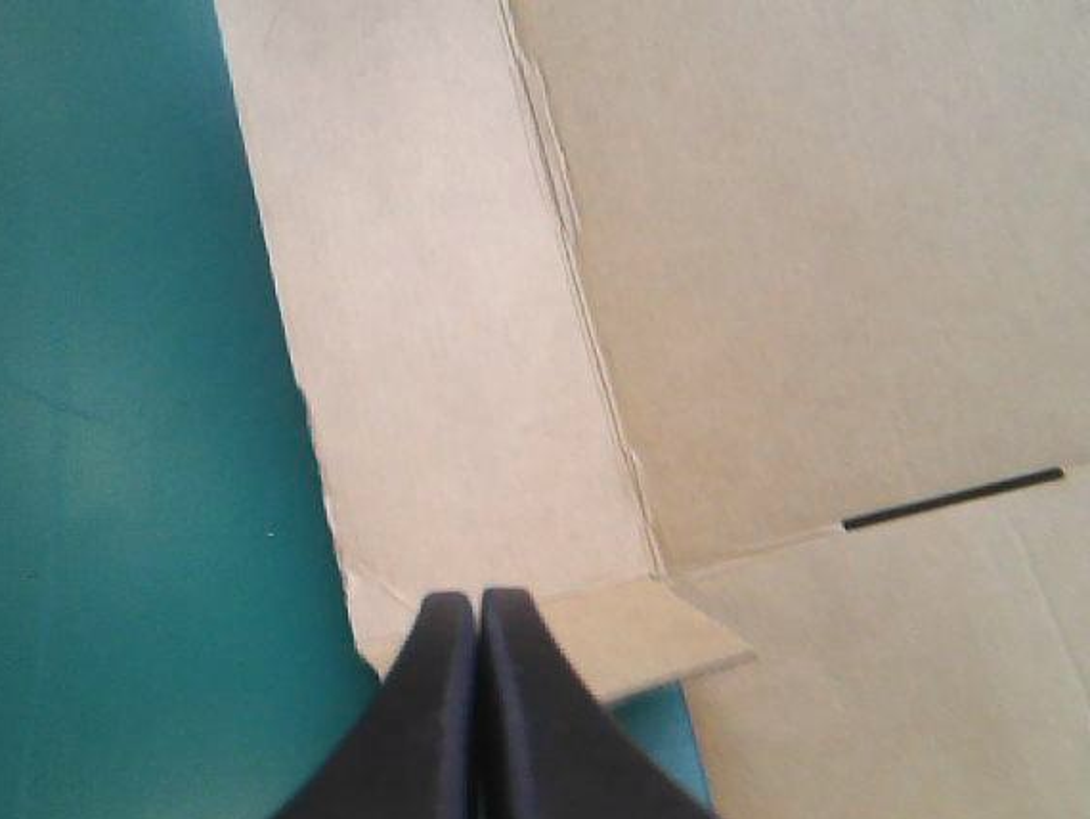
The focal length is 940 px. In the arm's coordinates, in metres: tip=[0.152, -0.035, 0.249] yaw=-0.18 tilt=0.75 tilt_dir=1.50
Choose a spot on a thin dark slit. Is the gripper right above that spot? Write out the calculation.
Thin dark slit: at (953, 498)
Spot straight below the gripper: (542, 738)
Offset right in the picture ≈ 0.134 m
Offset up in the picture ≈ 0.068 m
Picture right, in the arm's axes = (cos(yaw), sin(yaw)) = (cos(-0.18), sin(-0.18)) = (0.984, -0.179)
Picture up, in the arm's axes = (-sin(yaw), cos(yaw)) = (0.179, 0.984)
Move = offset right × picture right + offset up × picture up = 0.134 × (0.984, -0.179) + 0.068 × (0.179, 0.984) = (0.144, 0.043) m
Goal = tip + move = (0.152, -0.035) + (0.144, 0.043) = (0.296, 0.008) m
Length of the move = √(0.144² + 0.043²) = 0.150 m
Lined up (within 0.02 m)? 0.150 ≥ 0.02, so no
